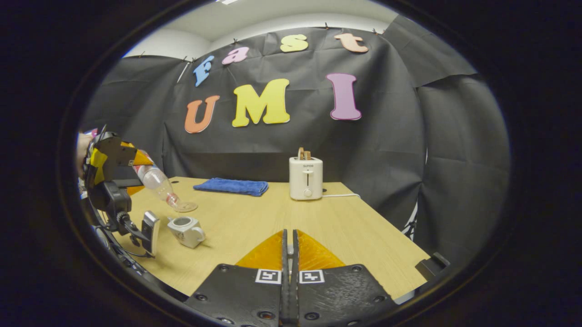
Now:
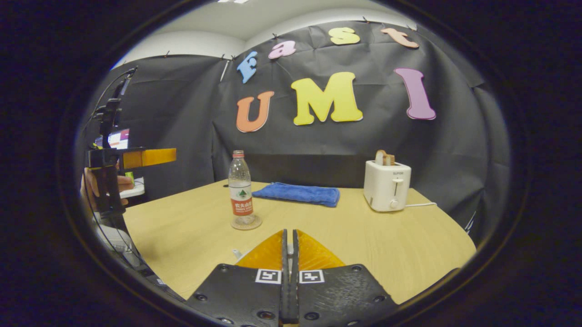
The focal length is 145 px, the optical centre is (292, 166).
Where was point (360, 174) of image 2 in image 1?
[287, 169]
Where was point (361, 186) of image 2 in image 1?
[288, 180]
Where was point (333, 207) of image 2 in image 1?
[258, 196]
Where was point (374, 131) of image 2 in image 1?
[299, 131]
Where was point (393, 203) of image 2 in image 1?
[306, 192]
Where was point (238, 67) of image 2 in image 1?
[194, 70]
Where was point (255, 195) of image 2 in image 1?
[196, 188]
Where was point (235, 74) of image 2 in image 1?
[191, 77]
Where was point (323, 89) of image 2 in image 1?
[259, 94]
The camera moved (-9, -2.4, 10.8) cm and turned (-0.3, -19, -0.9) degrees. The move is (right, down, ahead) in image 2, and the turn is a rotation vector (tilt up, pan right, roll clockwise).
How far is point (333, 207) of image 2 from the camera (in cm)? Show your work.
Same point in image 1: (258, 196)
Lens distortion: too large to triangulate
Estimated depth ~ 46.0 cm
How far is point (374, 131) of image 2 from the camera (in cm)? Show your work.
Same point in image 1: (299, 131)
Lens distortion: too large to triangulate
Estimated depth ~ 52.4 cm
